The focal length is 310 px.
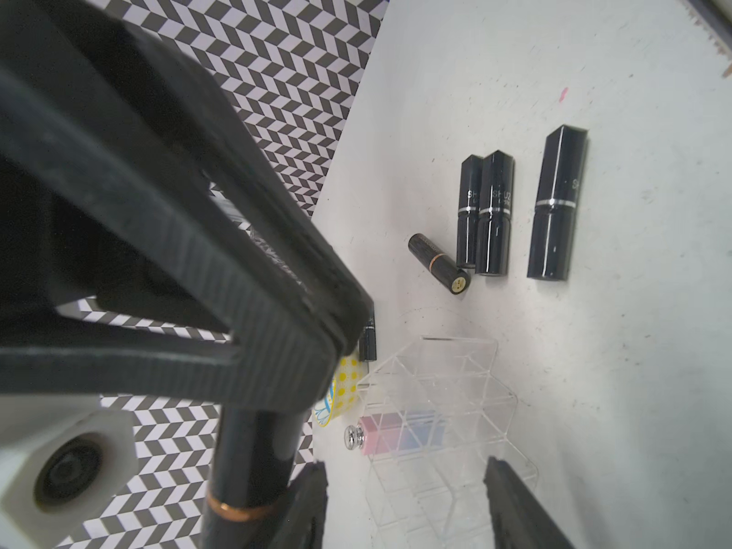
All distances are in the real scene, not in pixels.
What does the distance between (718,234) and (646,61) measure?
8.1 cm

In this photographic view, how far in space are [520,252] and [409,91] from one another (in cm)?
22.9

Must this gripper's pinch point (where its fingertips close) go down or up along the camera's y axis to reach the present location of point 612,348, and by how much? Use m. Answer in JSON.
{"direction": "up", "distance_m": 0.025}

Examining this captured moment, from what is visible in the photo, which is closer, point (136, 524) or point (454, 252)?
point (454, 252)

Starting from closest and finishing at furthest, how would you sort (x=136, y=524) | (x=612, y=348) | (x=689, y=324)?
(x=689, y=324), (x=612, y=348), (x=136, y=524)

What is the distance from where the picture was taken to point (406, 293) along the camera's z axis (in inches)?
11.89

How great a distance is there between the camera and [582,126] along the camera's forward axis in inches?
6.15

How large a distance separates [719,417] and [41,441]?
21.7 cm

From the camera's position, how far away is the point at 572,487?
14.1 cm

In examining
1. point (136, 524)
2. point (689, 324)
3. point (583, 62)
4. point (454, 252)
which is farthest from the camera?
point (136, 524)

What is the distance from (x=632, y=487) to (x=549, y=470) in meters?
0.040

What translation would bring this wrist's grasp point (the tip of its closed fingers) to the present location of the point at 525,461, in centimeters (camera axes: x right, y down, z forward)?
(8.4, 4.5, 7.4)

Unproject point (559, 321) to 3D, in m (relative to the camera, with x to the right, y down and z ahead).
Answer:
(0.105, 0.024, 0.157)

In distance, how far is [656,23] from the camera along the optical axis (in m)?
0.131

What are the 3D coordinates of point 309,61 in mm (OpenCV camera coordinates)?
(-90, -335, 555)

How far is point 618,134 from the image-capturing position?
0.140 metres

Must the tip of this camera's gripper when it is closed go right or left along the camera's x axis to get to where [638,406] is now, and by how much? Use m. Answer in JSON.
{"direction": "right", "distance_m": 0.110}

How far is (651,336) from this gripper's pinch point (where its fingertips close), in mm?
121

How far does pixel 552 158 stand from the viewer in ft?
0.500

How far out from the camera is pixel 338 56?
1.801 feet

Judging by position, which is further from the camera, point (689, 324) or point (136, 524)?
point (136, 524)

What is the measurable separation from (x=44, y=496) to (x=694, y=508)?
0.704 feet

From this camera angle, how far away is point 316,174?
71.0 centimetres

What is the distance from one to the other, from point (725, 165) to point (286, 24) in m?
0.574

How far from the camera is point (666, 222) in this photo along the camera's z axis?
0.119m

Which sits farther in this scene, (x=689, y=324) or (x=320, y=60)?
(x=320, y=60)

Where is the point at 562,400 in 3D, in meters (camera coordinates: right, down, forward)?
(0.104, 0.062, 0.151)
